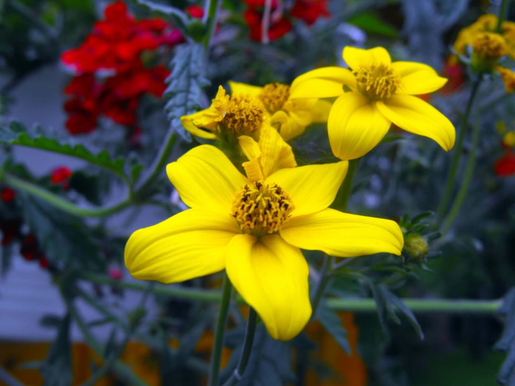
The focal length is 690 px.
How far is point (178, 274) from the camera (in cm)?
9.2
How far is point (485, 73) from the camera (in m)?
0.139
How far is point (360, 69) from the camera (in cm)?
11.7
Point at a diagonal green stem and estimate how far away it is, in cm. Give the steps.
Location: (457, 154)
Edge pixels: (438, 224), (479, 74)
Size in pixels = sqrt((479 - 438)^2 + (224 - 74)^2) = 156 px
Real size: about 3.4 cm
Distance = focal length * real size / size in pixels = 690 * 3.4 / 156 = 15.0 cm
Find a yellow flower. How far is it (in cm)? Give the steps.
Location: (256, 233)
Edge pixels: (133, 233), (403, 239)
Size in pixels = sqrt((403 - 133)^2 + (239 - 233)^2) = 270 px
Real size: about 3.9 cm
Distance = focal length * real size / size in pixels = 690 * 3.9 / 270 = 10.0 cm
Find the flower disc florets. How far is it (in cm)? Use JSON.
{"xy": [261, 208], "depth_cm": 10.0}
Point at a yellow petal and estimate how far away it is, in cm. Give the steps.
Location: (344, 234)
Edge pixels: (281, 230), (403, 238)
Size in pixels = sqrt((403 - 281)^2 + (238 - 230)^2) = 122 px
Real size: about 1.7 cm
Distance = focal length * real size / size in pixels = 690 * 1.7 / 122 = 9.6 cm
